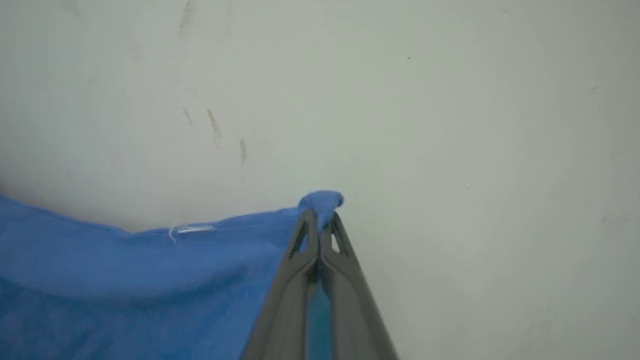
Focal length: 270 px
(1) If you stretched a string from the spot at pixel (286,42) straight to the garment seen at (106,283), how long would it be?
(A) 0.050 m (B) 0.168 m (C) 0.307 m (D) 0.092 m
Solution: B
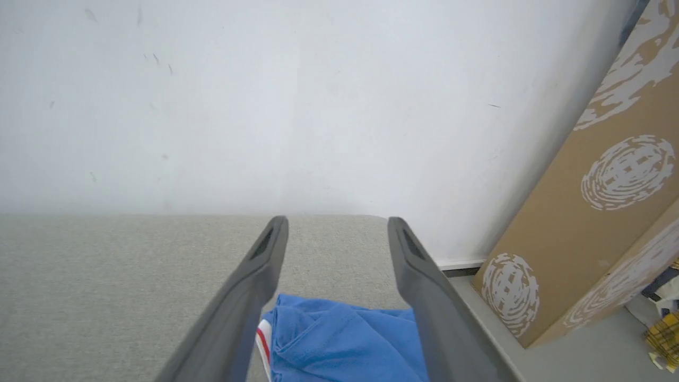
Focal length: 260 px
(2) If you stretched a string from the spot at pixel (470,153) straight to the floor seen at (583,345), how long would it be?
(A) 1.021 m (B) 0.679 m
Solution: B
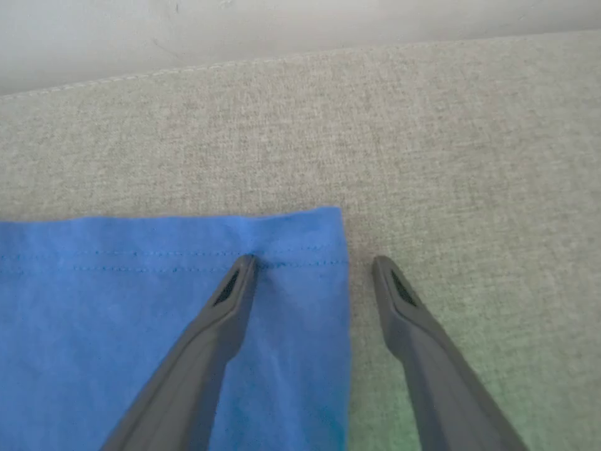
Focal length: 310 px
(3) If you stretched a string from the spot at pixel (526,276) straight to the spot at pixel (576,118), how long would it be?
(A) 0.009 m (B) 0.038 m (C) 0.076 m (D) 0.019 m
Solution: C
